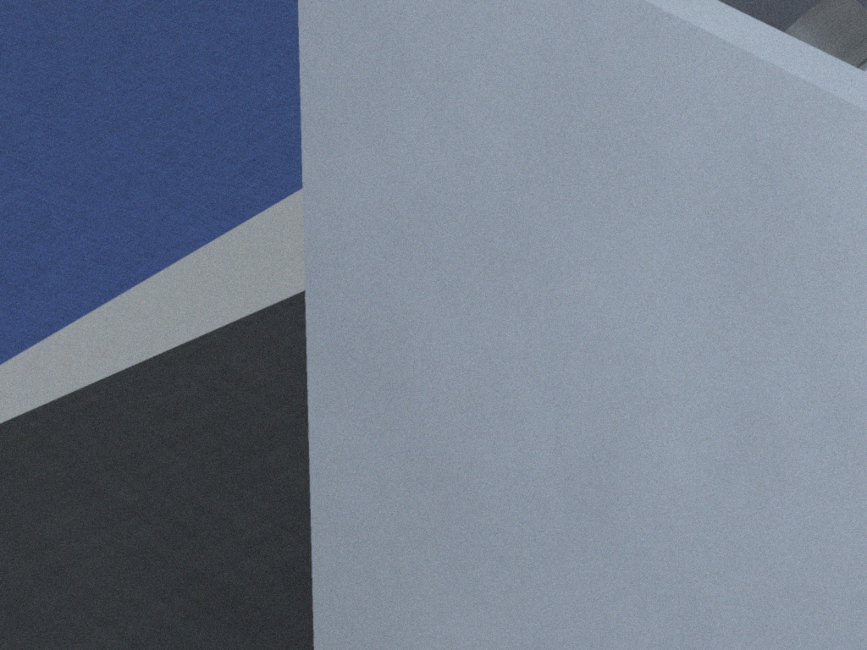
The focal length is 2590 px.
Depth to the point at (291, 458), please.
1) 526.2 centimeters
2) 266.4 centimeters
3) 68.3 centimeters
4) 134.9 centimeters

3)

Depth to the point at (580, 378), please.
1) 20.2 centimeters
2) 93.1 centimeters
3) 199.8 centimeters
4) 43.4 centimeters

4)

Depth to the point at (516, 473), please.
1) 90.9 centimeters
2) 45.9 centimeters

2)

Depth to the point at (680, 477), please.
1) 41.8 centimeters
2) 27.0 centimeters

1)

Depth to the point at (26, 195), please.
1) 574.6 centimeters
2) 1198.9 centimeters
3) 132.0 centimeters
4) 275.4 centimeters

4)

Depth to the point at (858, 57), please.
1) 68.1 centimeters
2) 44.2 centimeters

2)

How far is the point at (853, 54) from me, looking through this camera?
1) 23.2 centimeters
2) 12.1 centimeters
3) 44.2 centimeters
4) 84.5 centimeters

3)

